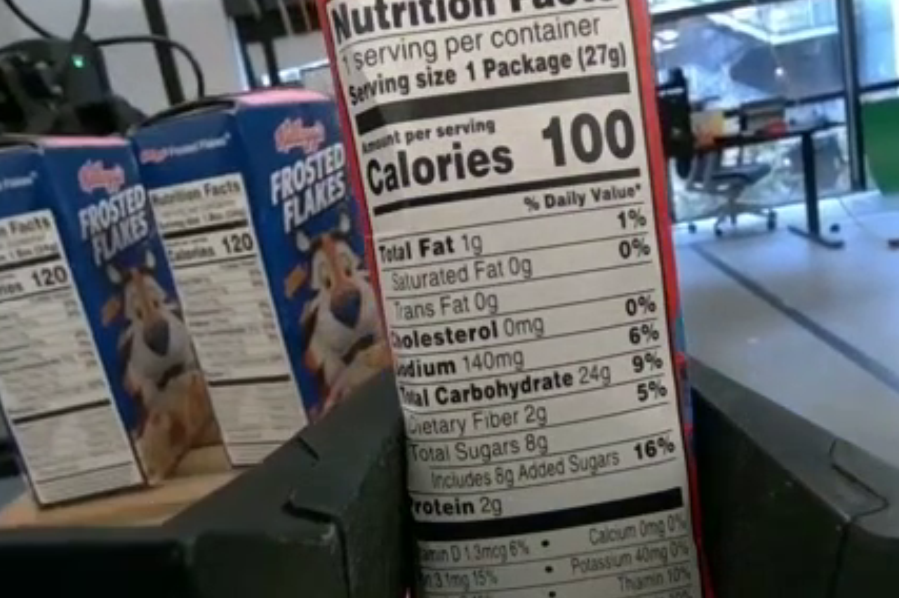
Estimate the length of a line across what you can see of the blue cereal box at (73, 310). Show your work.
True size: about 12.3 cm
Opposite edges: (16, 138), (132, 488)
Apparent size = sqrt((132 - 16)^2 + (488 - 138)^2) = 369 px
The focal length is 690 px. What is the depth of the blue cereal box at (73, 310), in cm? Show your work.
Distance = focal length * true size / apparent size = 690 * 12.3 / 369 = 23.0 cm
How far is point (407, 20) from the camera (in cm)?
7.6
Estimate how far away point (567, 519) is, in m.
0.080
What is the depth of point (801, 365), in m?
2.696
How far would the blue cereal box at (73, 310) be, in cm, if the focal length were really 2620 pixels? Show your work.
Distance = focal length * true size / apparent size = 2620 * 12.3 / 369 = 87.3 cm
